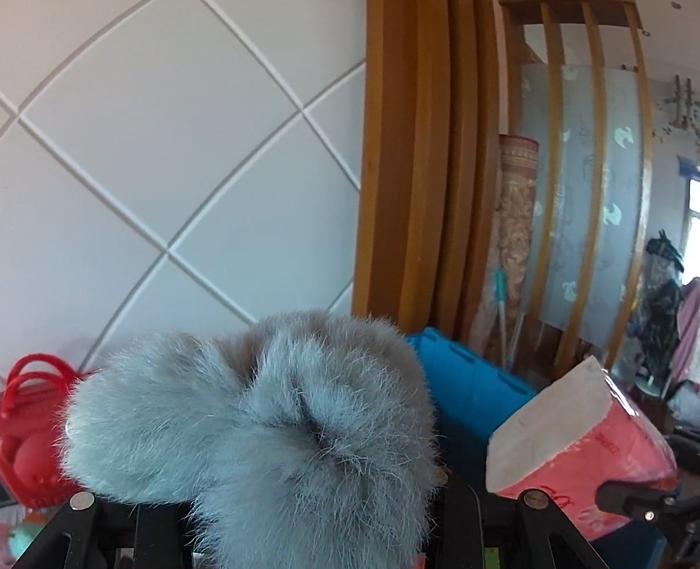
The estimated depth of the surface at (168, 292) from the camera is 0.63 m.
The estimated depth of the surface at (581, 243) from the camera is 1.24 m.
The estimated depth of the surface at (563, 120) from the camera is 1.20 m.
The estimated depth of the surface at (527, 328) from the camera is 1.45 m.
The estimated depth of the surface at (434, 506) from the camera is 0.07 m.
